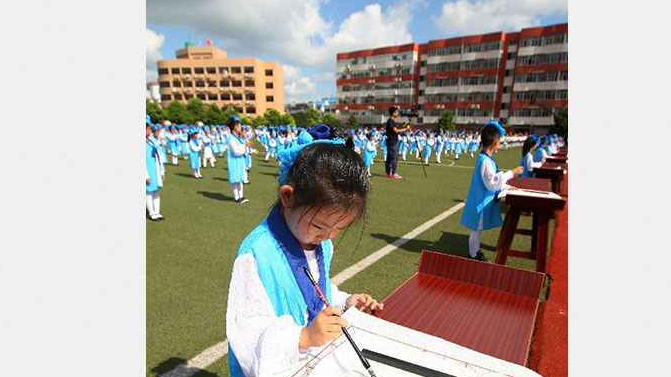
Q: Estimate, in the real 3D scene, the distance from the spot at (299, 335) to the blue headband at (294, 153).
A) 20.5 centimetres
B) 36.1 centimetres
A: B) 36.1 centimetres
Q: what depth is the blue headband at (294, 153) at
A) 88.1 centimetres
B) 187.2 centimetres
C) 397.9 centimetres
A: A) 88.1 centimetres
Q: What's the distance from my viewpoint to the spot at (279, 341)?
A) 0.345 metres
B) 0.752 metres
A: B) 0.752 metres
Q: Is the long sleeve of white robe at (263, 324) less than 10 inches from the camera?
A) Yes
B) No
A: B) No
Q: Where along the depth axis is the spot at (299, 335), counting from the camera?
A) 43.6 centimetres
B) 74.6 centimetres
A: B) 74.6 centimetres
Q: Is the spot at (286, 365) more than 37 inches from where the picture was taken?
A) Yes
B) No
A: B) No
